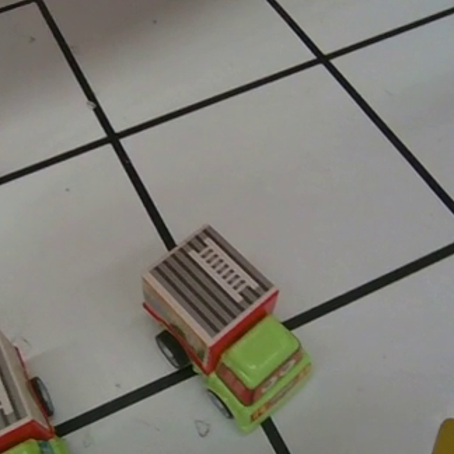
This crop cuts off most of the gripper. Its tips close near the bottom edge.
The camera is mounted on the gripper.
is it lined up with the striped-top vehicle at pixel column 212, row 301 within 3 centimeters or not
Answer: yes
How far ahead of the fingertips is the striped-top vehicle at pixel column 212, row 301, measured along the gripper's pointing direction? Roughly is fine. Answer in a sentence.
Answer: The approach-axis offset between the TCP and the striped-top vehicle at pixel column 212, row 301 is 2 inches.
